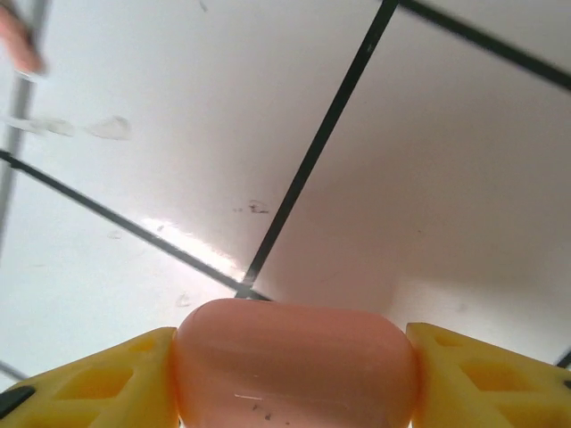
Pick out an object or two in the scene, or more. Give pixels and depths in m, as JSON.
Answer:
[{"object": "salmon-pink charging case", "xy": [294, 361], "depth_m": 0.073}]

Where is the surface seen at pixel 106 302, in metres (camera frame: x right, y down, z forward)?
(-0.072, 0.034, 0.140)

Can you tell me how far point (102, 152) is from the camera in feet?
0.40

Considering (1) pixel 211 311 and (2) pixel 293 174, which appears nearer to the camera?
(1) pixel 211 311

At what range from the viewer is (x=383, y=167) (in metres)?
0.10

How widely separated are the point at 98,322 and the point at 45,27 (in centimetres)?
10.9

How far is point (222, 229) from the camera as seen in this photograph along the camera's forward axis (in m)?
0.12

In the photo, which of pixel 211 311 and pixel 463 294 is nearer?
pixel 211 311

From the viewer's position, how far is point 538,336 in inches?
4.27

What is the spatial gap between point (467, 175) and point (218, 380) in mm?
85

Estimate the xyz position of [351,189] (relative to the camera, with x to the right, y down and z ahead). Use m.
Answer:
(0.020, -0.009, 0.108)

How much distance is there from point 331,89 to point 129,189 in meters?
0.08

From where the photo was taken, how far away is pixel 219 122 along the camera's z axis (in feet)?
0.36

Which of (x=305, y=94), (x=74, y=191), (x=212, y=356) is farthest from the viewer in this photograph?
(x=74, y=191)

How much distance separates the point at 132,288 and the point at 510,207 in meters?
0.13

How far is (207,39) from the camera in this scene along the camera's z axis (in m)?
0.10

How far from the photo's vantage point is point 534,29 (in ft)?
0.29

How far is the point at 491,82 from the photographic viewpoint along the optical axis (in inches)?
3.65
